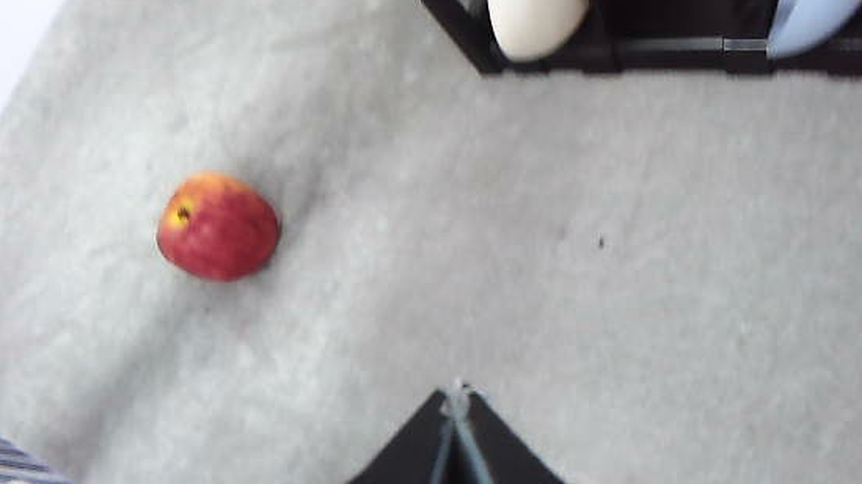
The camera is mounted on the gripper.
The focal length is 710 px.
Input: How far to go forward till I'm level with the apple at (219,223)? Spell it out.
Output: Thirty-three centimetres
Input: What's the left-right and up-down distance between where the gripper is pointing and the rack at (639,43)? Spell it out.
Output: Ten centimetres to the right; five centimetres up
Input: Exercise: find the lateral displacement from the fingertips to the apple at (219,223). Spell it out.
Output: Sixteen centimetres to the left
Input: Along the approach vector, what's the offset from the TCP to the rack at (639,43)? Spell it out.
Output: Thirty centimetres
